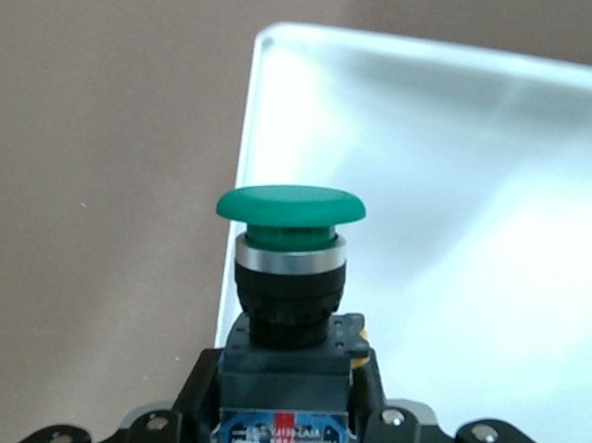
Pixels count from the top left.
The spot at (479, 345) lies at roughly 280 mm from the camera.
In the depth comparison of the green cap located at (291, 208) and the spot at (436, 307), the closer one is the green cap located at (291, 208).
The depth of the spot at (146, 16) is 271 mm.
Of the two, the spot at (225, 420) and the spot at (491, 185), the one nearest the camera is the spot at (225, 420).
A straight line from the green cap located at (291, 208) to the spot at (479, 345) would be 187 mm long.
The range from the camera to the spot at (260, 49) is 261 mm.
